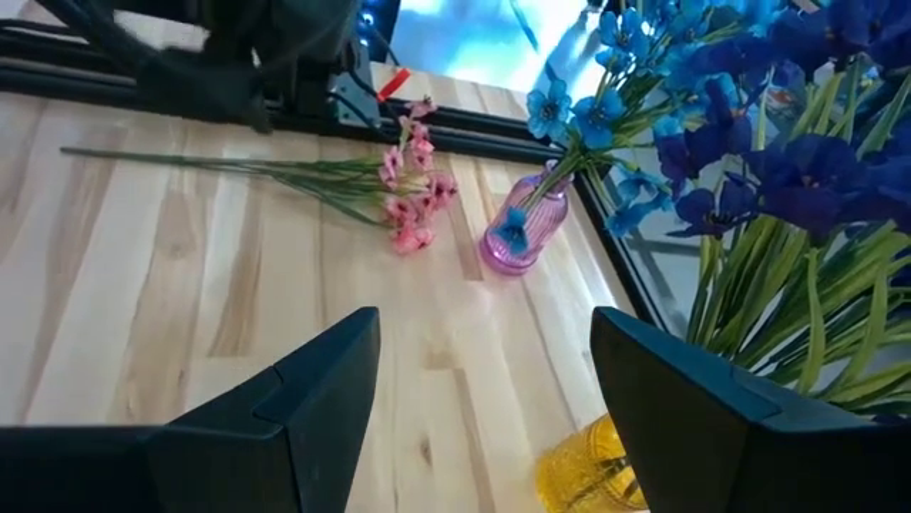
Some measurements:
Input: Which of right or left would make the claim 'the pink vase at (545, 215) isn't on the gripper's ___' the truth, judging by the camera view? Return JSON.
Output: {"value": "left"}
Input: Could a small rightward step, from the camera's view, help line the gripper up with the yellow vase at (587, 482)? Return JSON.
Output: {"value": "yes"}
Input: Treating the picture as a map oriented with south at the top, which is further south: the yellow vase at (587, 482) or the pink vase at (545, 215)? Return JSON.
Output: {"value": "the pink vase"}
